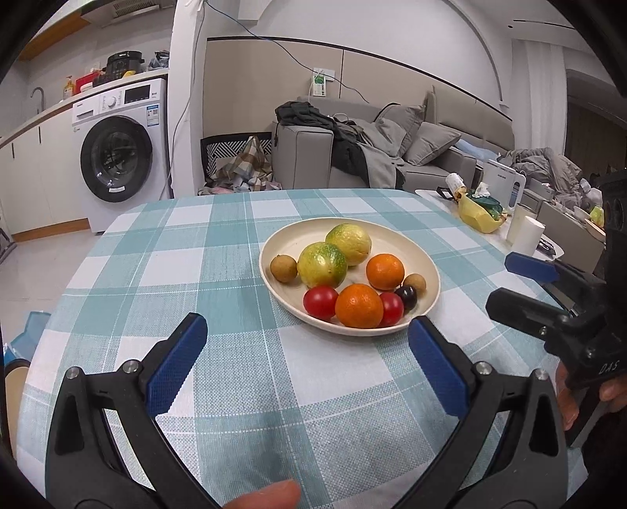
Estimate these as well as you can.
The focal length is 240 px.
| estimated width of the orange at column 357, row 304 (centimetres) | 3.9 |
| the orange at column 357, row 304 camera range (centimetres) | 18.3 |
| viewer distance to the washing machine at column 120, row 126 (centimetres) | 87.4 |
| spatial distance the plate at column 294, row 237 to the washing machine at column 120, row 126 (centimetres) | 128.4 |
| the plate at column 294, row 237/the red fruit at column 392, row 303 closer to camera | red fruit |
